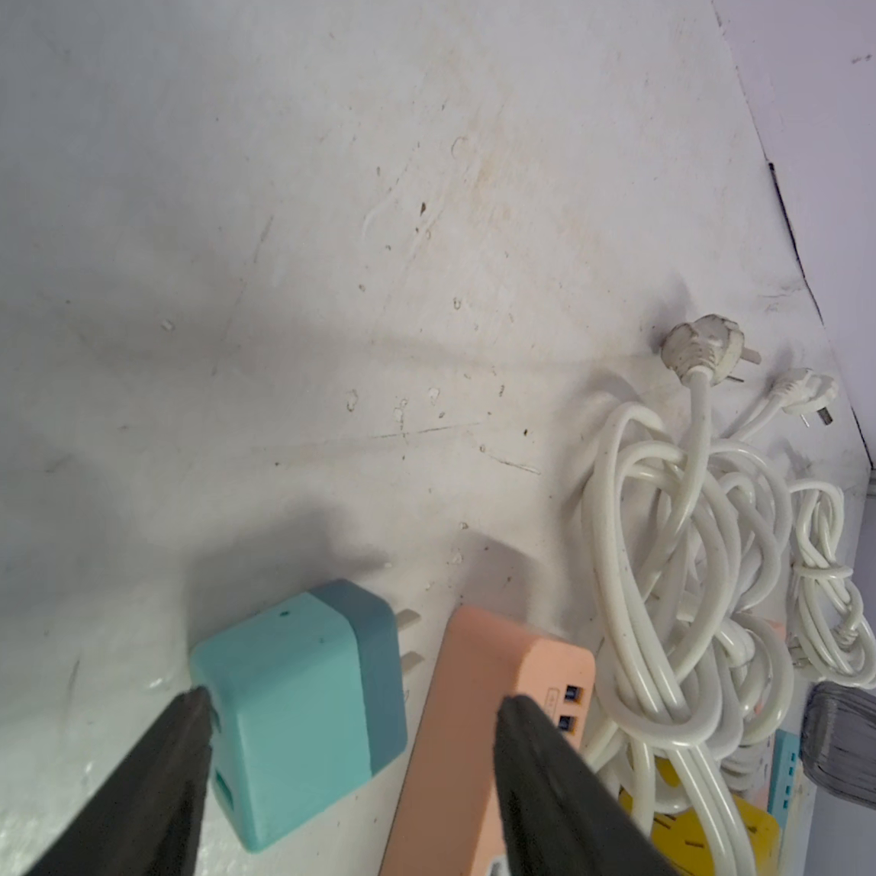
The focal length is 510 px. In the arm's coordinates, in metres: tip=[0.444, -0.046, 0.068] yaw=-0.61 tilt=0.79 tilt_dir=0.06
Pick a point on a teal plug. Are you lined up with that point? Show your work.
Teal plug: at (299, 696)
Spot straight below the gripper: (297, 676)
Error right in the image ≈ 0.001 m
Error up in the image ≈ -0.004 m
Image right, in the arm's axes = (cos(yaw), sin(yaw)) = (cos(-0.61), sin(-0.61)) = (0.820, -0.573)
Image up, in the arm's axes = (-sin(yaw), cos(yaw)) = (0.573, 0.820)
Move = error right × image right + error up × image up = 0.001 × (0.820, -0.573) + (-0.004) × (0.573, 0.820) = (-0.001, -0.004) m
Target = tip + move = (0.444, -0.046) + (-0.001, -0.004) = (0.443, -0.050) m
Length of the move = √((-0.001)² + (-0.004)²) = 0.004 m
Lined up (within 0.02 m)? 0.004 < 0.02, so yes
